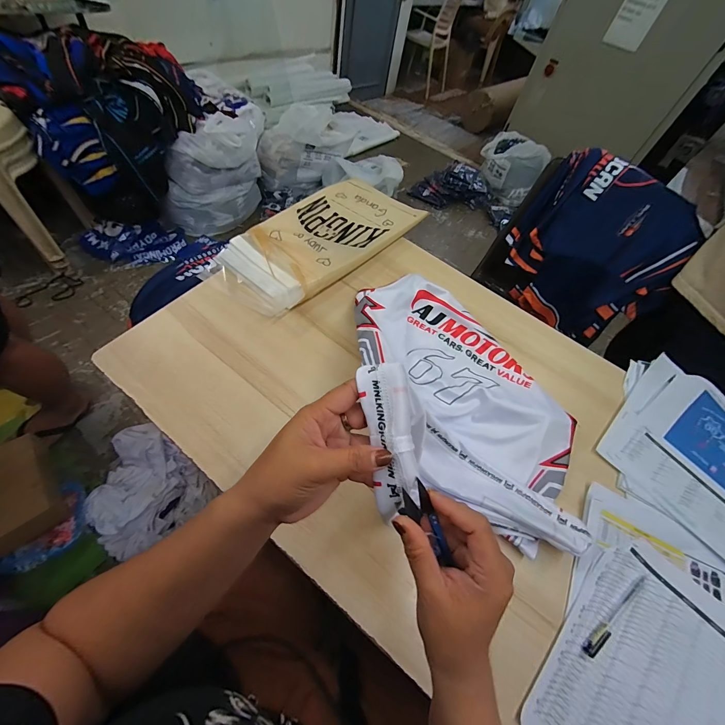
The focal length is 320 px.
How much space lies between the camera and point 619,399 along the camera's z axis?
1.841ft

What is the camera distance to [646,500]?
0.478m

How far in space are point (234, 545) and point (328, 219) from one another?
634 mm

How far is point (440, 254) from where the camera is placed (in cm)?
194.2

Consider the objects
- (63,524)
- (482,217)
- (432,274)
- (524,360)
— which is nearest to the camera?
(524,360)

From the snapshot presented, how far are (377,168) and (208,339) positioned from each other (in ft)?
5.875

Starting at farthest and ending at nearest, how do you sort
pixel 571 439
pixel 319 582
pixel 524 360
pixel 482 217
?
pixel 482 217 → pixel 524 360 → pixel 571 439 → pixel 319 582

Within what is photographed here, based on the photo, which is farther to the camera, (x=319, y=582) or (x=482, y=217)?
(x=482, y=217)

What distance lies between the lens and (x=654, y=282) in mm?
814

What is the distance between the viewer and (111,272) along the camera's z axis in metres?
1.416

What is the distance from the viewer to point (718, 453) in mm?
530

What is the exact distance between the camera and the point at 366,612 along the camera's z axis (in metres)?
0.381

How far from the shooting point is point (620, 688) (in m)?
0.364

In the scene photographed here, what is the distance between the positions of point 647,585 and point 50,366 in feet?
4.325

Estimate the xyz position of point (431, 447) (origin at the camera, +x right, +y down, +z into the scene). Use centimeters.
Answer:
(9.3, 11.5, 43.7)

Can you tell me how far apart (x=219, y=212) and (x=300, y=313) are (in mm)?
1352

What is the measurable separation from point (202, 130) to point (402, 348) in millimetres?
1489

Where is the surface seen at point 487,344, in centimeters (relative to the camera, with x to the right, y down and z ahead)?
(22.7, -3.2, 58.8)

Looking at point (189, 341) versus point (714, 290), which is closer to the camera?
point (189, 341)

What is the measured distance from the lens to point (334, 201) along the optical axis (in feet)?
2.391

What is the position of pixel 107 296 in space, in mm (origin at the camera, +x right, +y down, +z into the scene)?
(-1074, -279, 1361)

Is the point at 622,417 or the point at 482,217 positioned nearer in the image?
the point at 622,417

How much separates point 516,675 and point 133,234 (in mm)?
1893
